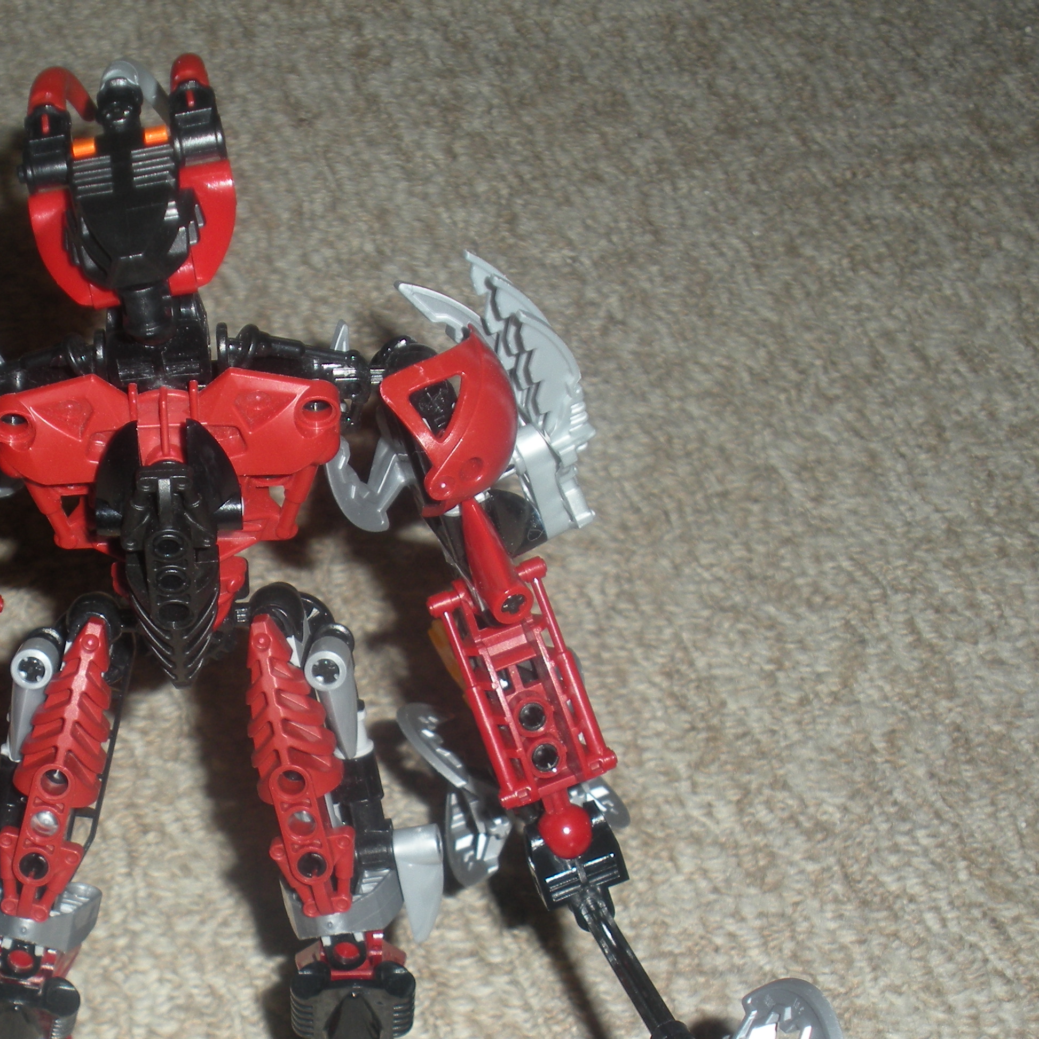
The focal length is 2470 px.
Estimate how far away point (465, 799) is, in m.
0.501
